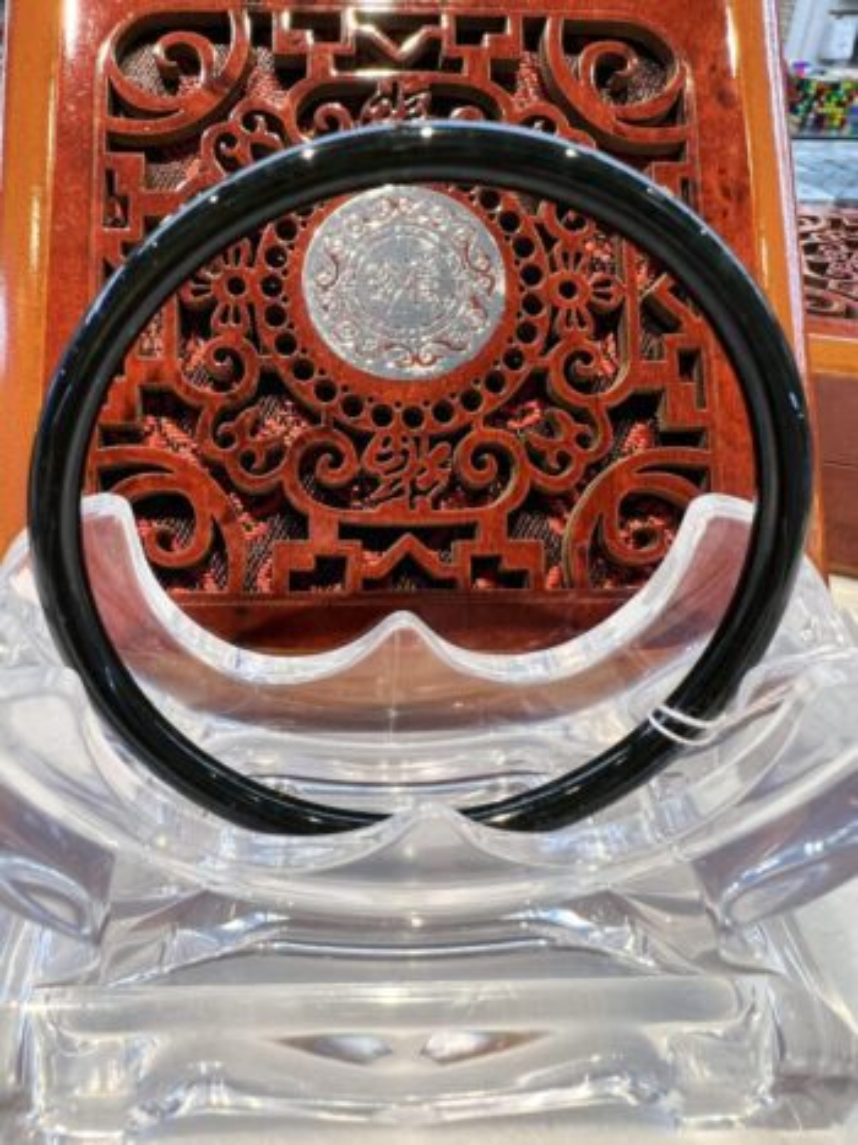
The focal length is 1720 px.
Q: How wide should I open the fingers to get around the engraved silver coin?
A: 25 mm
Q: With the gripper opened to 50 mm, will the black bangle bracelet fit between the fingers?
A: No
